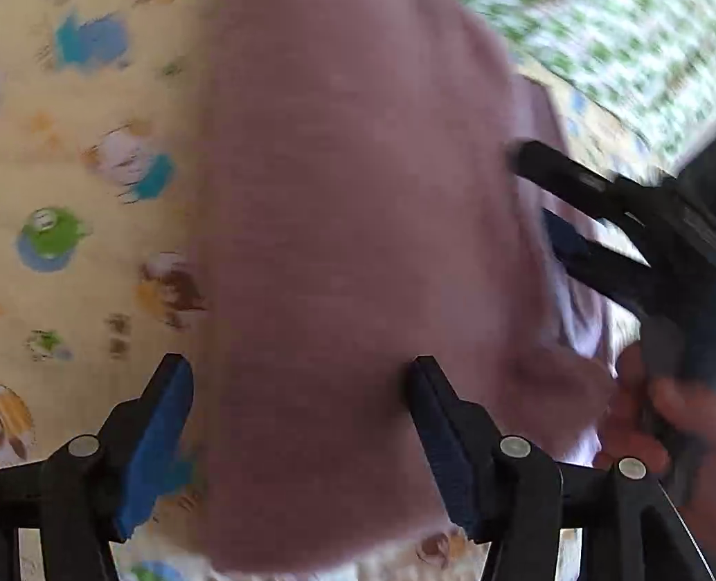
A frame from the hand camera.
Input: Tell me the distance from the viewpoint to the point at (255, 229). Report lengths in cm.
Output: 12.6 centimeters.
Input: From where this photo was taken, how far away is the point at (165, 261), in cm?
Output: 14.4 centimeters.
Input: Give the depth of the point at (46, 404) relative to the camera. Report lengths in cm.
Output: 11.1 centimeters.
Input: distance camera the point at (329, 354)
Report lengths in cm.
Output: 12.5 centimeters.
